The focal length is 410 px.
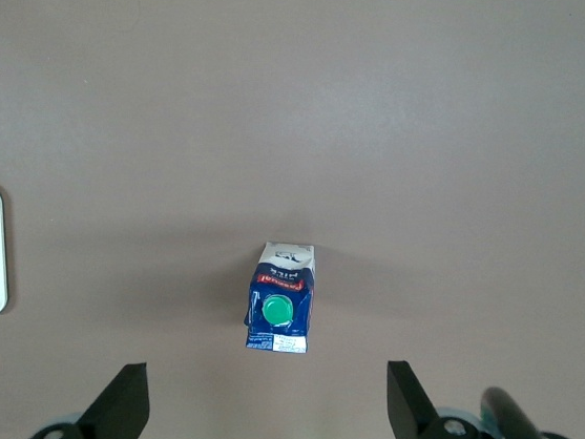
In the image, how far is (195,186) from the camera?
632 mm

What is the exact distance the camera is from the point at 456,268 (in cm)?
63.5

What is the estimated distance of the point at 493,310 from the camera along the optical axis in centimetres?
64.3

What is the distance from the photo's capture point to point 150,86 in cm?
61.2

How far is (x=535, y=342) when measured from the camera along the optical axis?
0.649m

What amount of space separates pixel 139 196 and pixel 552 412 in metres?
0.762

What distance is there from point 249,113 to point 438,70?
28.6 centimetres

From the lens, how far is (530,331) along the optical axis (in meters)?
0.646

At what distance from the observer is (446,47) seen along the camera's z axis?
0.588 meters

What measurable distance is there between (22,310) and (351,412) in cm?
57.5

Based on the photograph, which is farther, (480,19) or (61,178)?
(61,178)

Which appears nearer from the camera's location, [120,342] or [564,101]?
[564,101]

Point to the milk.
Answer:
(281, 312)

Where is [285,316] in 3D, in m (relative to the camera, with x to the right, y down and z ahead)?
(-0.008, 0.105, 0.441)

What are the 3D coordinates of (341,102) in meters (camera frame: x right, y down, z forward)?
(0.073, -0.174, 0.605)

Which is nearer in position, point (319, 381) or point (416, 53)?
point (416, 53)

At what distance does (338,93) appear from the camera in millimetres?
603

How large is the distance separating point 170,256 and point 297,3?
429mm
